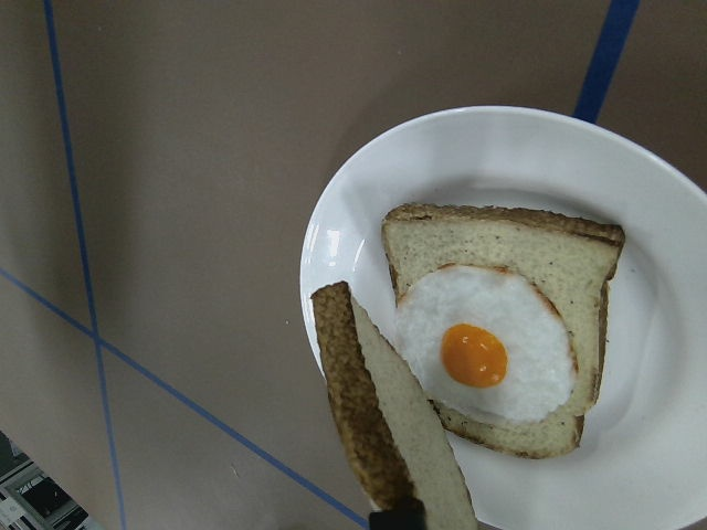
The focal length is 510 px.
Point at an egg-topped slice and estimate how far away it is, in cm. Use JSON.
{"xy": [482, 341], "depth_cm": 24.6}
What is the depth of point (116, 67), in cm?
37.3
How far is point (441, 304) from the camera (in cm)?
25.6
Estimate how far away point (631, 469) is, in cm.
24.0
